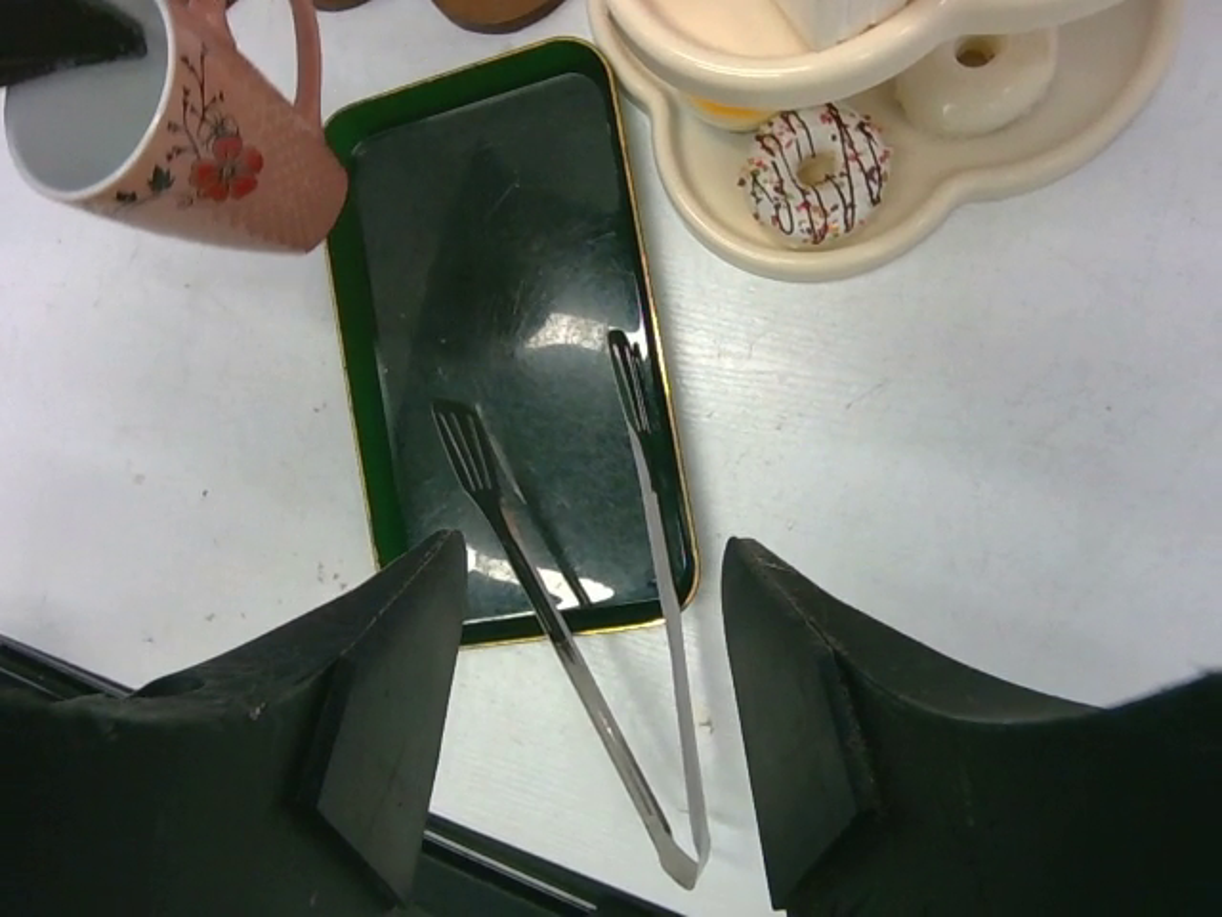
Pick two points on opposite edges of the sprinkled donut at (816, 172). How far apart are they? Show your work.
Actual span ~ 6.5 cm
Edge pixels: (750, 205), (880, 140)
Span in pixels = sqrt((880 - 750)**2 + (205 - 140)**2) = 145 px
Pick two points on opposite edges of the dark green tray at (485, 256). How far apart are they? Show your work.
Actual span ~ 27.6 cm
Edge pixels: (456, 74), (537, 562)
Span in pixels = sqrt((537 - 456)**2 + (562 - 74)**2) = 495 px
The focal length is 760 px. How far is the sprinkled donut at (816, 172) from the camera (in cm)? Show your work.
Distance from the camera = focal length * actual span / span in pixels = 760 * 6.5 / 145 = 34.1 cm
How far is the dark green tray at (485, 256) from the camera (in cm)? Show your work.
Distance from the camera = focal length * actual span / span in pixels = 760 * 27.6 / 495 = 42.4 cm
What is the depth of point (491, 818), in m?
0.435
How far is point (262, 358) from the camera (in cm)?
46.9
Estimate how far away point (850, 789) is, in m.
0.074
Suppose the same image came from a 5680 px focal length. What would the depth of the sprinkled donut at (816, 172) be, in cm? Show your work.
Distance from the camera = focal length * actual span / span in pixels = 5680 * 6.5 / 145 = 254.6 cm
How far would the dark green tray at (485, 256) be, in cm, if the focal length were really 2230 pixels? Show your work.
Distance from the camera = focal length * actual span / span in pixels = 2230 * 27.6 / 495 = 124.3 cm
